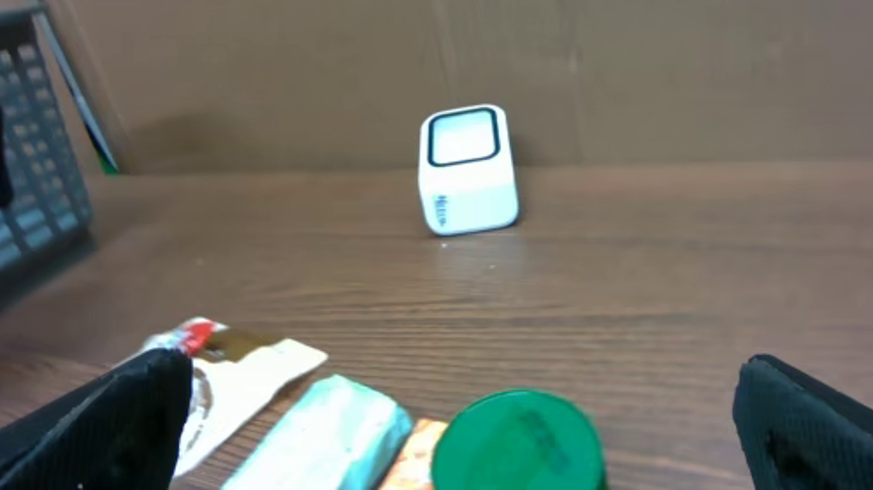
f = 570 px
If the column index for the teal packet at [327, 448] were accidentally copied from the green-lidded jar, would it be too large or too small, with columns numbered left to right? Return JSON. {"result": "too large"}
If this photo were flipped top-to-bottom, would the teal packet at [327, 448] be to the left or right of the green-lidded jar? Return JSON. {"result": "left"}
